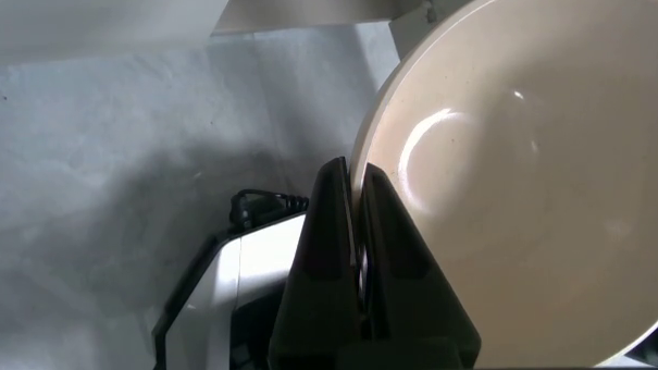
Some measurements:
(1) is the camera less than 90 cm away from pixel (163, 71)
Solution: Yes
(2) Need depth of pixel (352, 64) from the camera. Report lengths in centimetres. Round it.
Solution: Around 79 cm
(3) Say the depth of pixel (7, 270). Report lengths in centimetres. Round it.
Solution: Around 58 cm
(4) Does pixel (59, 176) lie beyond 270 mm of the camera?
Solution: Yes
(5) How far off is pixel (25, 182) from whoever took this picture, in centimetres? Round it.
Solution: Around 56 cm
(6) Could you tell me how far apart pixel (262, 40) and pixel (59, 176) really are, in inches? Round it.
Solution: Around 17 in
